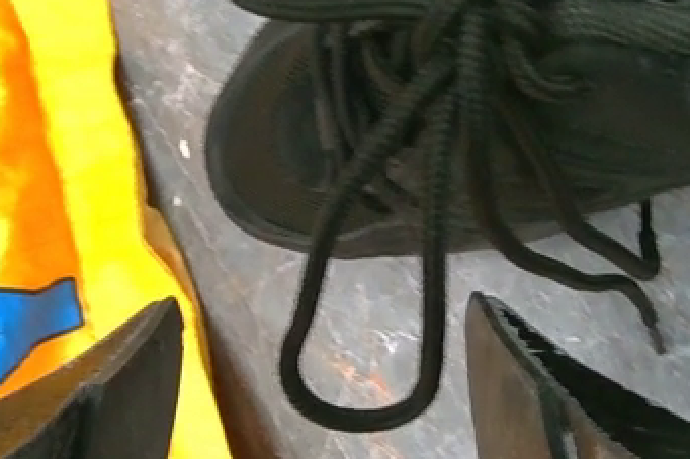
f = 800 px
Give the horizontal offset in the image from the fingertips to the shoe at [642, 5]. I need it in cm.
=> right 4.4cm
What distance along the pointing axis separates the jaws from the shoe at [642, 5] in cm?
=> 1.1cm
